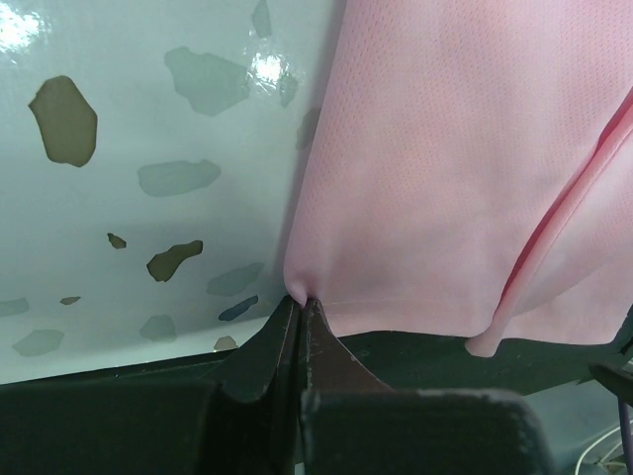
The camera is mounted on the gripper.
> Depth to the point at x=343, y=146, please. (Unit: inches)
Roughly 4.5 inches.
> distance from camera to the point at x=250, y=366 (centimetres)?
I'd say 8.1 centimetres.
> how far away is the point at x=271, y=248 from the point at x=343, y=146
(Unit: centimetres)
Estimated: 4.2 centimetres.
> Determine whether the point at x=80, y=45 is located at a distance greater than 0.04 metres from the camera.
Yes.
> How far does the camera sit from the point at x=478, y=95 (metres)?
About 0.120 metres.
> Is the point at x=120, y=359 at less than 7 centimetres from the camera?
No.
